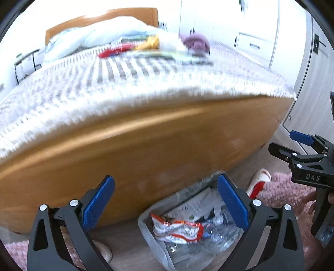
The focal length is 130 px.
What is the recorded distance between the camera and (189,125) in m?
0.15

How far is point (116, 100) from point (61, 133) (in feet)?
0.21

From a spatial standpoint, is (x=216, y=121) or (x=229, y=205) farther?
(x=216, y=121)

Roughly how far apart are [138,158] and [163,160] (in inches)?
1.46

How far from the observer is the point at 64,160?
0.324 ft

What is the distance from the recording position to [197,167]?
0.24 metres

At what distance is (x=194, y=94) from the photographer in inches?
5.28

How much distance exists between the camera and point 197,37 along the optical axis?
0.25 meters

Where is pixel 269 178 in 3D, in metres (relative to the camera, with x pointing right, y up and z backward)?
(0.502, -0.184, -0.451)

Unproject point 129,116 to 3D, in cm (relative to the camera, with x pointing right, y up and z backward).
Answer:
(-3.4, 2.4, -12.1)

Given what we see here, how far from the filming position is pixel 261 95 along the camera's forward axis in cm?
18.9

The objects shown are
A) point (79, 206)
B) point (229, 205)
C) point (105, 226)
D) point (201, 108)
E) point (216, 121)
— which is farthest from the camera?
point (105, 226)

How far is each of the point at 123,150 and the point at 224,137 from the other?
0.559ft

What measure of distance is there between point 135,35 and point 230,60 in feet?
3.09

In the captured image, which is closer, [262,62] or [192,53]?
[192,53]

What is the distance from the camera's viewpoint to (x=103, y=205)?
0.274ft

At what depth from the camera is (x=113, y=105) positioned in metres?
0.11
